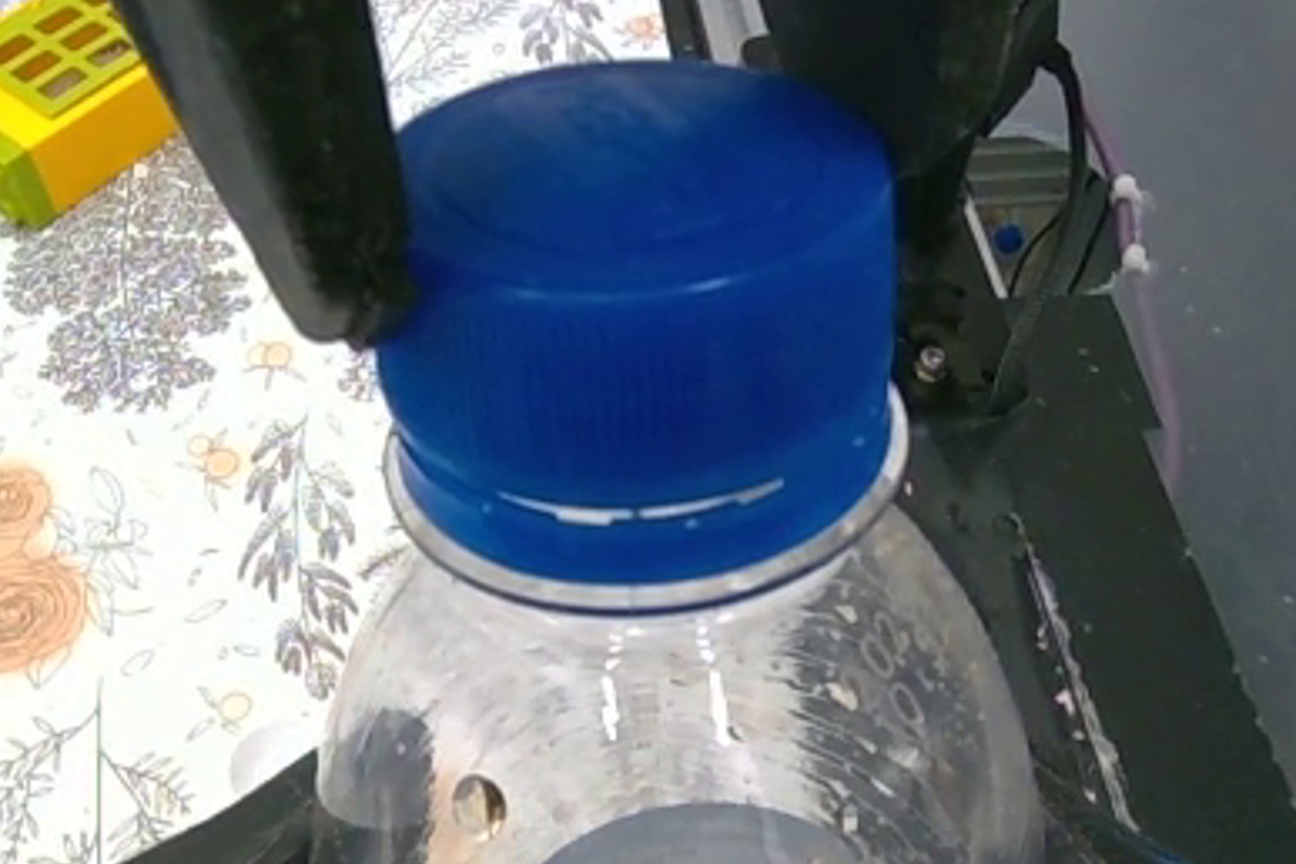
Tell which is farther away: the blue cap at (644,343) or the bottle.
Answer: The bottle, it's more distant.
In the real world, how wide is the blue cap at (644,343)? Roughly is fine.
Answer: Maybe 0.03 meters.
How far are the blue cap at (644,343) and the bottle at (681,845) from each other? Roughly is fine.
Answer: approx 0.04 meters
